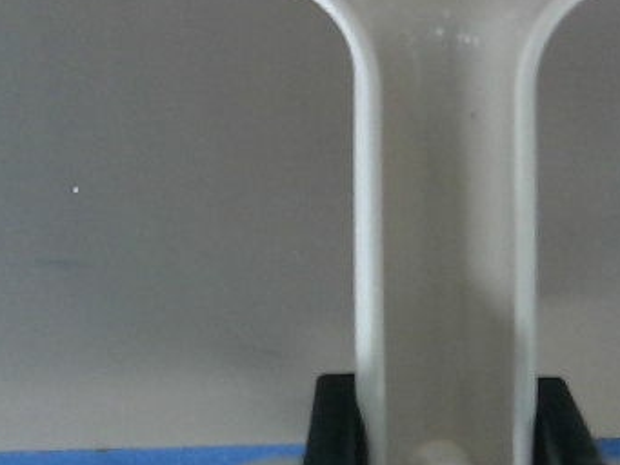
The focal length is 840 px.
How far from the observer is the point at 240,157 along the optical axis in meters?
0.21

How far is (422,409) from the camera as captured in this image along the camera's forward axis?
5.77 inches

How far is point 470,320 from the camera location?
0.482 ft

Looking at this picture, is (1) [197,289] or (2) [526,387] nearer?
(2) [526,387]

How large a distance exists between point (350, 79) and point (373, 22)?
55 millimetres

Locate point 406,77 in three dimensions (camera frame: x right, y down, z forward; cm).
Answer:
(1.7, -2.7, 14.7)

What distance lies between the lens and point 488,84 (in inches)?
5.71

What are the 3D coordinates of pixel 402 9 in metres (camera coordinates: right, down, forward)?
(0.016, -0.039, 0.146)

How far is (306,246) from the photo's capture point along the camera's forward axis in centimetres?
20.7

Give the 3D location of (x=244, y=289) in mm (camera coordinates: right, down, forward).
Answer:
(-16, 14, 210)

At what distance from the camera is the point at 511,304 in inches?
5.60

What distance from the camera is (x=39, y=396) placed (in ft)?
0.71

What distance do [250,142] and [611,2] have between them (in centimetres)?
9.4

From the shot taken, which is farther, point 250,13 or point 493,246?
point 250,13

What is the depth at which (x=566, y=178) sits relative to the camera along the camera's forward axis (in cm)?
20.7

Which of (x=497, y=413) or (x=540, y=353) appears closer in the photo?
(x=497, y=413)

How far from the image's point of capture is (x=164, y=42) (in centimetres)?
20.3

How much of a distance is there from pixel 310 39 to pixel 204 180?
42mm

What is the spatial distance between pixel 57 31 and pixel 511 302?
0.417 ft

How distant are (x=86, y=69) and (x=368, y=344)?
10.5 centimetres

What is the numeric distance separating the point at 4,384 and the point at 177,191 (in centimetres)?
6.6
